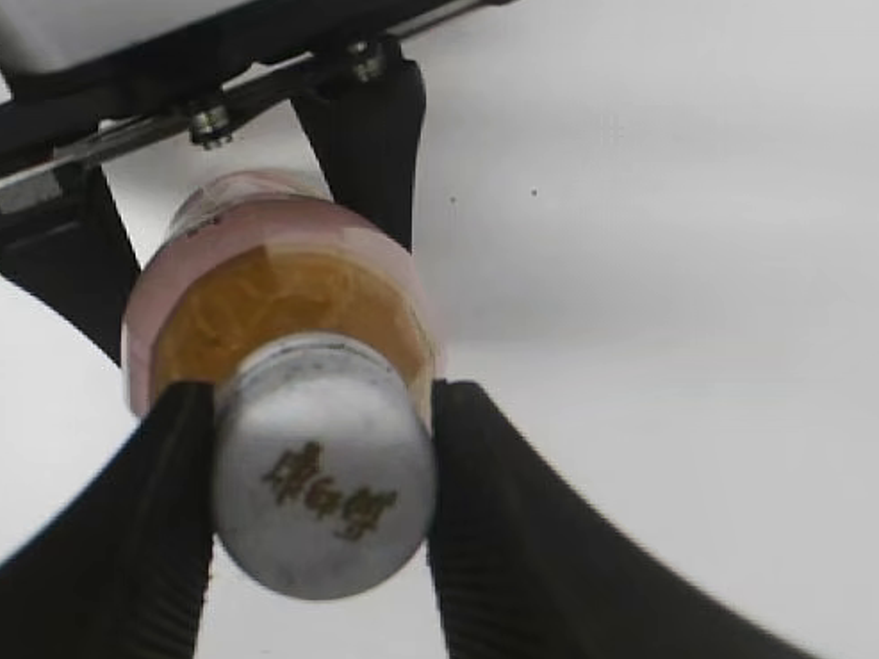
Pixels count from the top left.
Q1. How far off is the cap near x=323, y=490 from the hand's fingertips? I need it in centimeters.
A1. 2.2 centimeters

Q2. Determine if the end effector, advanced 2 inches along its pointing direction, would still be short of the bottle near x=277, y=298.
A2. no

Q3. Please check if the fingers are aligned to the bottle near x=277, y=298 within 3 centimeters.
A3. yes

